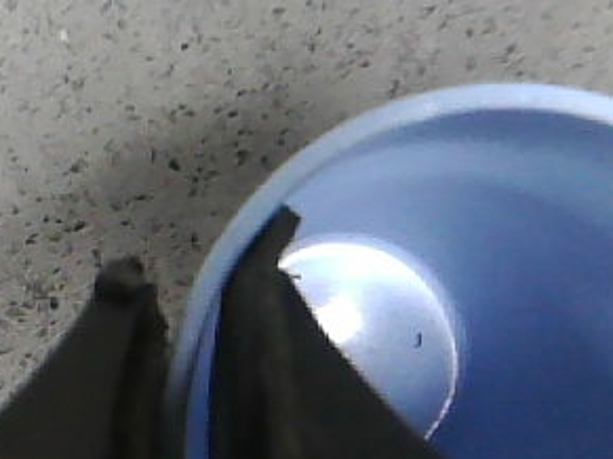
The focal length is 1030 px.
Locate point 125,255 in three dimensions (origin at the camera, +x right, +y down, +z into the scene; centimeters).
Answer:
(-4.2, 0.6, 23.8)

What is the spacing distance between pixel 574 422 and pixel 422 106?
0.229ft

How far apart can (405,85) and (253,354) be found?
15.8 cm

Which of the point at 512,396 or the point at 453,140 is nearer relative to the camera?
the point at 453,140

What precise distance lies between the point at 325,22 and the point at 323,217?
8.5 centimetres

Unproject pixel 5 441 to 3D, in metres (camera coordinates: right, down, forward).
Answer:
(-0.023, 0.016, 0.081)

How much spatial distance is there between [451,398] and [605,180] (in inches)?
2.69

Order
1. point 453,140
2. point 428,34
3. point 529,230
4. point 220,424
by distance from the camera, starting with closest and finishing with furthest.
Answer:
point 220,424
point 453,140
point 529,230
point 428,34

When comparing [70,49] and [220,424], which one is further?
[70,49]

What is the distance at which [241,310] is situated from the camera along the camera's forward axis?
0.110 meters

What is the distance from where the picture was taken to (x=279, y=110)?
24.6cm

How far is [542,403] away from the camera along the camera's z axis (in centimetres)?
17.6

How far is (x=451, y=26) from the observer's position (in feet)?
0.830

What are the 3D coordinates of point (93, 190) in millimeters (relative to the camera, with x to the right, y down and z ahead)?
(-50, -9, 239)

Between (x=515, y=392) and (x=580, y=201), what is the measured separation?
4.5cm

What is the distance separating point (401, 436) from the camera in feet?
0.287

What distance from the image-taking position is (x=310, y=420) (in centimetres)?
8.7

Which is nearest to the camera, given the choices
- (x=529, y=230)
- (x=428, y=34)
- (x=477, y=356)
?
(x=529, y=230)

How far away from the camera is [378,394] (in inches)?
3.70

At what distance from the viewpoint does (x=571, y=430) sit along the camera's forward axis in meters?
0.169

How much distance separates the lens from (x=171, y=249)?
0.782 feet

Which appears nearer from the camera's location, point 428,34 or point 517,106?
point 517,106
